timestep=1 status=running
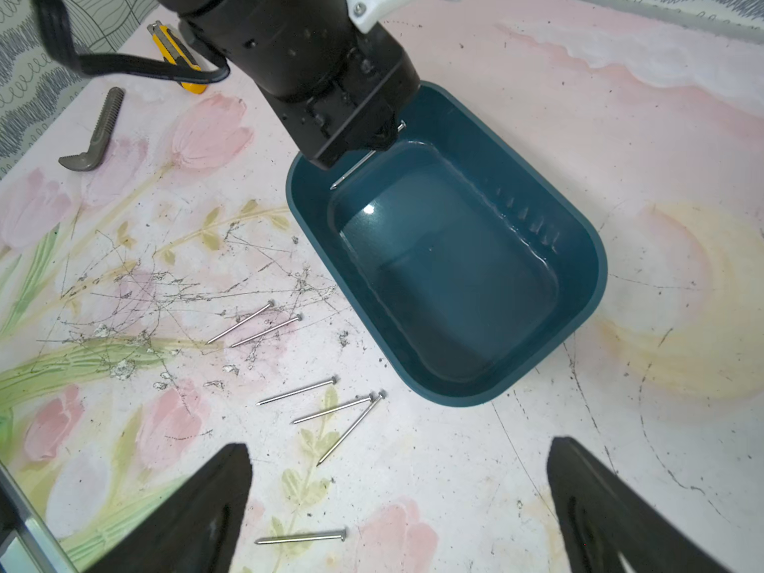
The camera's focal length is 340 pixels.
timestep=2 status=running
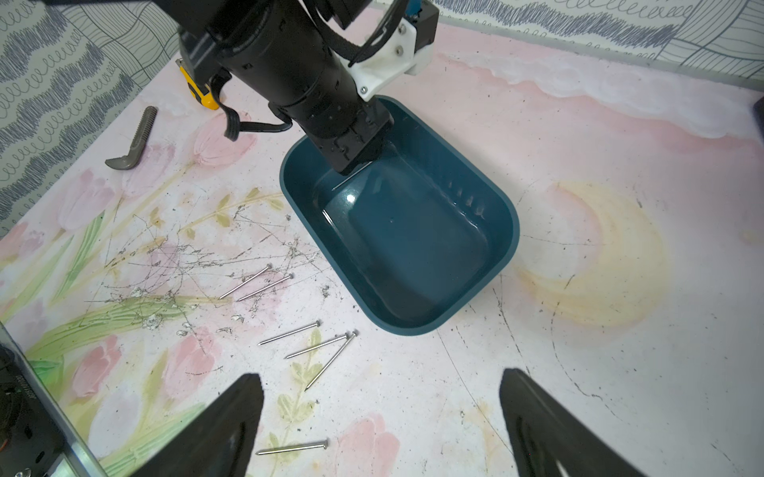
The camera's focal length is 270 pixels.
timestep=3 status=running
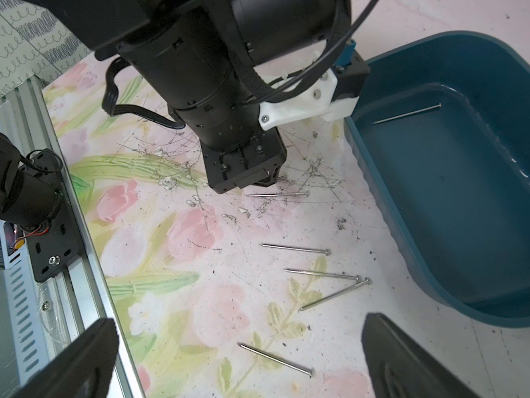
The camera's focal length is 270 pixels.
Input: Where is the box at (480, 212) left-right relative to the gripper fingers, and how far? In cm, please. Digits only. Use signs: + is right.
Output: 24.2
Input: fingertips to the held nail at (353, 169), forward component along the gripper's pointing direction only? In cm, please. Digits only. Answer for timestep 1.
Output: 29.3
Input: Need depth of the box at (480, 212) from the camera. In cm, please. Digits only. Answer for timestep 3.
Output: 27.0
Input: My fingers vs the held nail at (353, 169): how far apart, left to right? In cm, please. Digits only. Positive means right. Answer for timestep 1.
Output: -4.6
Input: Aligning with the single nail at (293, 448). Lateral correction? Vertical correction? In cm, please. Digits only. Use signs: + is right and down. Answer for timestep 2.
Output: -8.5, 20.7
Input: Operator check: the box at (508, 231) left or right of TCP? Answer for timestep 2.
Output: right
